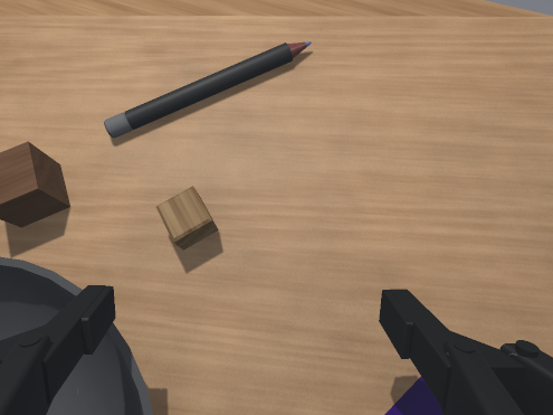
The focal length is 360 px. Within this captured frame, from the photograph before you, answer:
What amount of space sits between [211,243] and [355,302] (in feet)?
0.23

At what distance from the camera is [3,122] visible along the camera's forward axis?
19.8cm

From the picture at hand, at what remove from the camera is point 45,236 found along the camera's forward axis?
176 millimetres

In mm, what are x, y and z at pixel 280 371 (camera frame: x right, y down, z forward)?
(1, 69, 157)

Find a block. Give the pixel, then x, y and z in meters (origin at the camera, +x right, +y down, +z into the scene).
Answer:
(187, 218), at (-0.040, 0.005, 0.158)

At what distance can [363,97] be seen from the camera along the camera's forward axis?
197mm

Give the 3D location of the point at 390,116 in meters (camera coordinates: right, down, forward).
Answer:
(0.060, -0.048, 0.193)

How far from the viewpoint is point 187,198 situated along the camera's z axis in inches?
6.32

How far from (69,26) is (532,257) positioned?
29.0cm

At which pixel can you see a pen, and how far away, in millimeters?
(202,88), 190 millimeters

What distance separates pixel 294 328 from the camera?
162 millimetres

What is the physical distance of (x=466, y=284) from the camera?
167 millimetres

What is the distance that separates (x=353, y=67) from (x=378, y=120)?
36 mm

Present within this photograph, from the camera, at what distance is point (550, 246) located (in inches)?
6.74

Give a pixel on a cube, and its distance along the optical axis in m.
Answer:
(20,186), 0.156 m

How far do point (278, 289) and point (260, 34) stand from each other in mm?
150

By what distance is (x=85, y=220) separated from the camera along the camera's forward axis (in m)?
0.18
